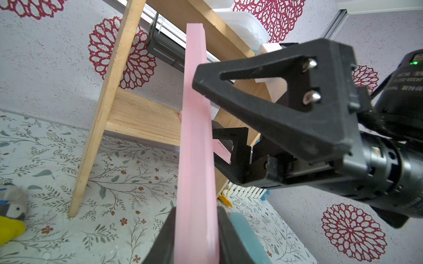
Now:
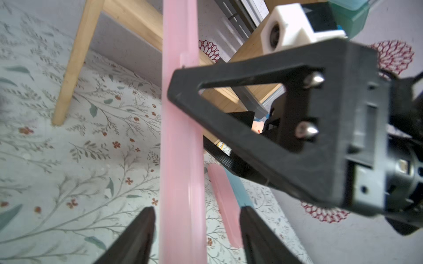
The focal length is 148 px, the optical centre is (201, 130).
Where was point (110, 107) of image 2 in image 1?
[117, 183]
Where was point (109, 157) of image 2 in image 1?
[117, 237]
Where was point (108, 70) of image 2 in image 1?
[114, 148]
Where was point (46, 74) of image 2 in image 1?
[64, 170]
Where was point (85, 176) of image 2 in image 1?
[96, 263]
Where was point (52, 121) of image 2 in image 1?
[68, 214]
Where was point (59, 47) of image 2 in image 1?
[74, 142]
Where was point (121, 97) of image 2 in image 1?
[126, 170]
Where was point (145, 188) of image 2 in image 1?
hidden
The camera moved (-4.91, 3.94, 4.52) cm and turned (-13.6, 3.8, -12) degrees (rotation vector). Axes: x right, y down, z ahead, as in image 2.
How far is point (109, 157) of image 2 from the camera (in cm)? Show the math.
In image 1: (117, 237)
Lens distortion: small, but non-square pixels can throw off triangulation
Estimated depth ≈ 27.2 cm
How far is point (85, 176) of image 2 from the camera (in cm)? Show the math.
In image 1: (96, 263)
Lens distortion: small, but non-square pixels can throw off triangulation
Estimated depth ≈ 23.0 cm
